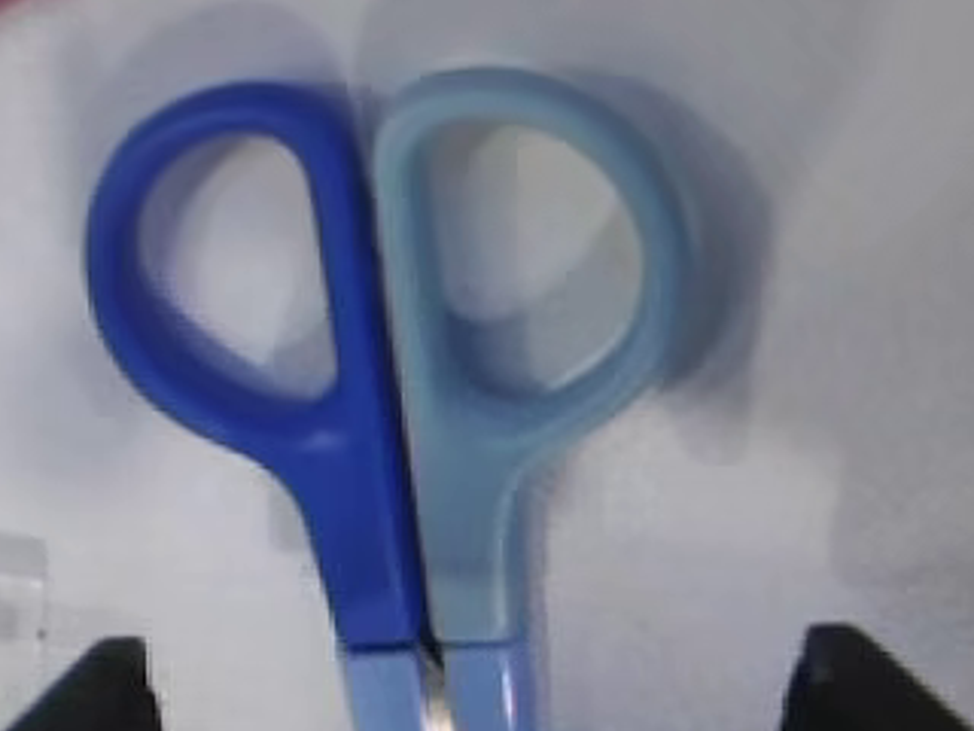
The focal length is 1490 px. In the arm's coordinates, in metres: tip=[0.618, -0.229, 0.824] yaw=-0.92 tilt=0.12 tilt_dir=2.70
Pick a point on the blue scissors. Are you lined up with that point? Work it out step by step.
Blue scissors: pixel (412, 604)
Where the gripper would land: (478, 536)
Offset right in the image ≈ -0.007 m
Offset up in the image ≈ -0.009 m
Image right, in the arm's axes = (cos(yaw), sin(yaw)) = (cos(-0.92), sin(-0.92)) = (0.606, -0.796)
Image up, in the arm's axes = (-sin(yaw), cos(yaw)) = (0.796, 0.606)
Move = offset right × image right + offset up × image up = -0.007 × (0.606, -0.796) + (-0.009) × (0.796, 0.606) = (-0.011, 0.000) m
Target = tip + move = (0.618, -0.229) + (-0.011, 0.000) = (0.607, -0.229) m
Distance to move = √((-0.011)² + 0.000²) = 0.011 m
Lined up (within 0.02 m)? 0.011 < 0.02, so yes
